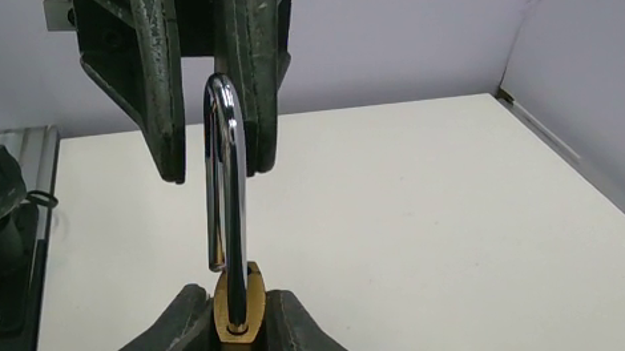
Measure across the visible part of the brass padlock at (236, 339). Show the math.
Actual size ≈ 1.0 cm
Edge pixels: (218, 339), (261, 339)
Size in pixels = 261 - 218 = 43 px
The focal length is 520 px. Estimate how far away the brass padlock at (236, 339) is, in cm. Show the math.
Distance = focal length × actual size / size in pixels = 520 × 1.0 / 43 = 12.1 cm
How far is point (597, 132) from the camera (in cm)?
71.4
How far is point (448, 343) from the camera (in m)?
0.501
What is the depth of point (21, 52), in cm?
71.2
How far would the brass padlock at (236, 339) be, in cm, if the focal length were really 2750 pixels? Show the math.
Distance = focal length × actual size / size in pixels = 2750 × 1.0 / 43 = 64.0 cm
